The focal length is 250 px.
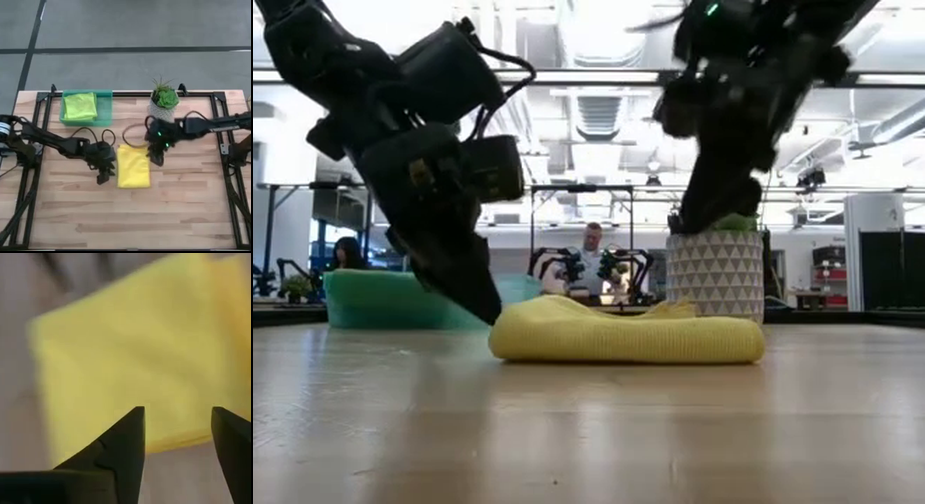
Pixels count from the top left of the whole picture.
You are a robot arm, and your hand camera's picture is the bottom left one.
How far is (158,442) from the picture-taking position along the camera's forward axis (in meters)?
0.197

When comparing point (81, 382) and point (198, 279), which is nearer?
point (198, 279)

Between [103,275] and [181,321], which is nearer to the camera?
[181,321]

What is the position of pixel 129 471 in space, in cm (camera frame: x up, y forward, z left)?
(-2.6, 7.1, -0.1)

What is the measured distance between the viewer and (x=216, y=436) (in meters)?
0.097

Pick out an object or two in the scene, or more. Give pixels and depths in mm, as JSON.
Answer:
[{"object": "towel", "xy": [155, 360], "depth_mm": 203}]

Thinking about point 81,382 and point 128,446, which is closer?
point 128,446

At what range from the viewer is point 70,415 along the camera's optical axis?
24.2 cm

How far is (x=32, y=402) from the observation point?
0.265 m

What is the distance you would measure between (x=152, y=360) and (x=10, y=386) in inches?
6.38

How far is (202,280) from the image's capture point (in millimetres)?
187

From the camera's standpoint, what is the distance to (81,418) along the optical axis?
0.236 m

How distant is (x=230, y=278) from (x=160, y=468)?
17.2cm

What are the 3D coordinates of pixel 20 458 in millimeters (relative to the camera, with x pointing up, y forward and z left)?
(-79, 259, 101)

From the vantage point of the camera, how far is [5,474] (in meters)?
0.037

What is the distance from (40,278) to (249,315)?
0.751ft

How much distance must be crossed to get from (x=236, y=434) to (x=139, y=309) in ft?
0.511

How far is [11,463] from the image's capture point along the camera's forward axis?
26.3cm
